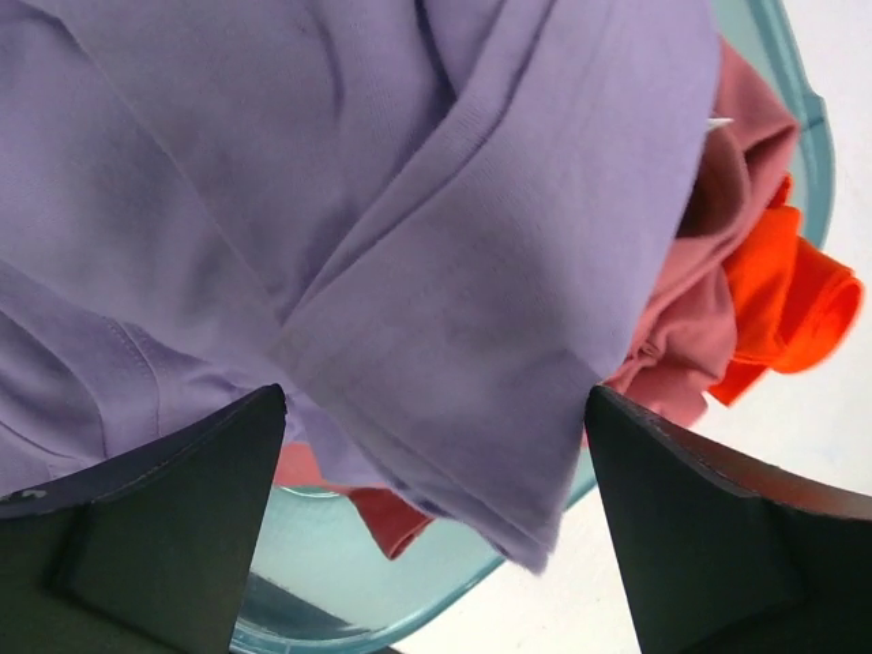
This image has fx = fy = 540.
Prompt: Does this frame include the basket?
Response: yes

